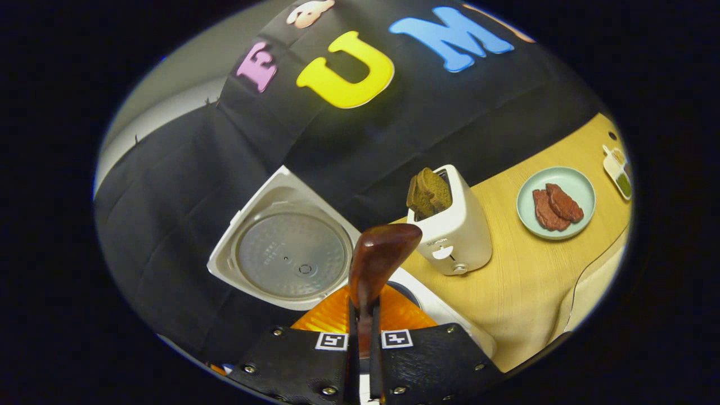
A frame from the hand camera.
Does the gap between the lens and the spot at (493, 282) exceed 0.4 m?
No

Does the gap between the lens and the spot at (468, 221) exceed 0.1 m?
Yes

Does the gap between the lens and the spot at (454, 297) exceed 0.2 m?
Yes

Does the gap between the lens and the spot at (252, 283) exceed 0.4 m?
No

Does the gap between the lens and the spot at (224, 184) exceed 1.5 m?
No

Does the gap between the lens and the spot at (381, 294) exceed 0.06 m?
Yes

